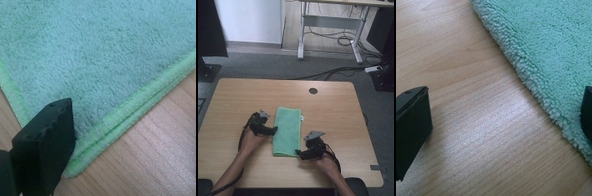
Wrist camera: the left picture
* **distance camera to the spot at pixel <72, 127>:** 3.4 inches
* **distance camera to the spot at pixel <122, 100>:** 4.2 inches
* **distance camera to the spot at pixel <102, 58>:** 4.7 inches
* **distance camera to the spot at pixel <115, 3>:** 5.4 inches
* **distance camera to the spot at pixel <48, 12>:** 5.5 inches
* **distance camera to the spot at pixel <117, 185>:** 3.8 inches
